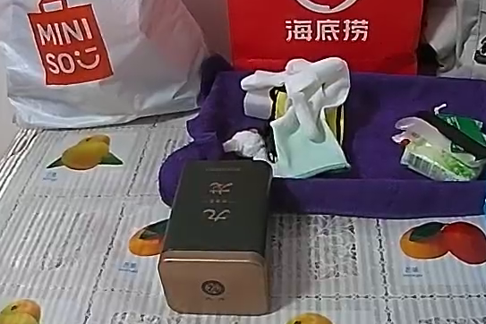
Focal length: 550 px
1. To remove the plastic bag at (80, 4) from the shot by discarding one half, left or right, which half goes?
left
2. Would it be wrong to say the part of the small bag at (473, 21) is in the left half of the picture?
yes
